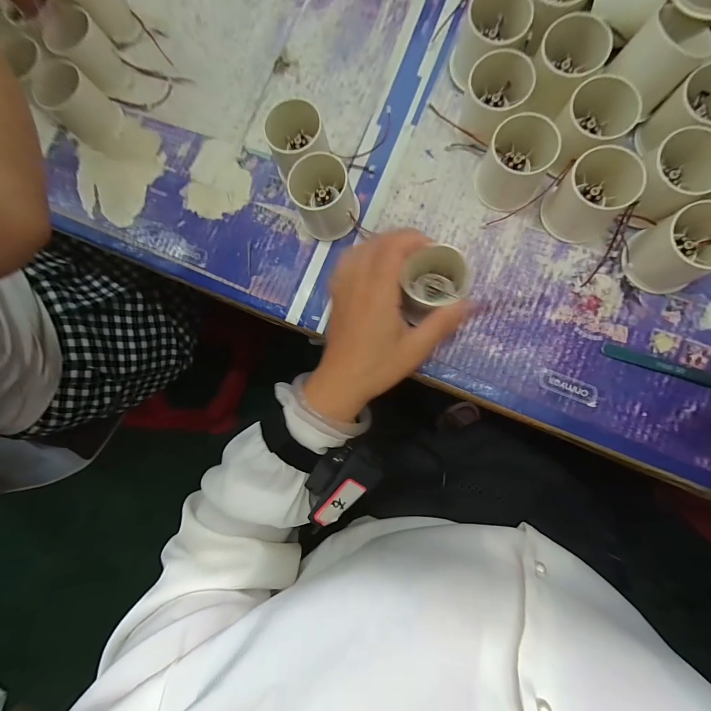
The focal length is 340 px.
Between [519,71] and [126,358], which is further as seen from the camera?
[126,358]

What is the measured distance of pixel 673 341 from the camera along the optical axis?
0.28m

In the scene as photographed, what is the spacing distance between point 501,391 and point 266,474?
205mm

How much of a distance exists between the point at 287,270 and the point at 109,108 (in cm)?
26.4

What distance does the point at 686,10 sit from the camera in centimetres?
25.1

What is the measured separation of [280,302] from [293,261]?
1.64 inches

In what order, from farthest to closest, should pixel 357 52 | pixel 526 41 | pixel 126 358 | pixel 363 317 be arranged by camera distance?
pixel 126 358 → pixel 357 52 → pixel 526 41 → pixel 363 317

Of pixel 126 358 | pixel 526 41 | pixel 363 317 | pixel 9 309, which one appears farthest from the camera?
pixel 126 358

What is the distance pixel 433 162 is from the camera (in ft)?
1.06

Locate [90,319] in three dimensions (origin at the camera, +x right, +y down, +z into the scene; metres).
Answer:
(-0.365, -0.050, 0.472)

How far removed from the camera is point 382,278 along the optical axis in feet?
0.81

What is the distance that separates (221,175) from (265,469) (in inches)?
11.39

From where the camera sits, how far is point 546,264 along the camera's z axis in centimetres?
29.9

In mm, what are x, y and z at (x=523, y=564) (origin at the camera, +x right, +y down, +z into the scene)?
(107, 133, 218)

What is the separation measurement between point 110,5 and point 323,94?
23.9 cm

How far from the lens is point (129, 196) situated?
35.8 centimetres

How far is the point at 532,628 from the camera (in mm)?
189

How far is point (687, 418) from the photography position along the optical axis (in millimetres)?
273

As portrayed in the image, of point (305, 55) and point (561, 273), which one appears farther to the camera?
point (305, 55)

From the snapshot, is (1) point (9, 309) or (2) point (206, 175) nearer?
(2) point (206, 175)

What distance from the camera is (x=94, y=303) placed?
46.4 centimetres

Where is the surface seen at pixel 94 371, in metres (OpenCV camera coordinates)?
(-0.358, 0.022, 0.471)

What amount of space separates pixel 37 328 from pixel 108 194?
0.20 metres
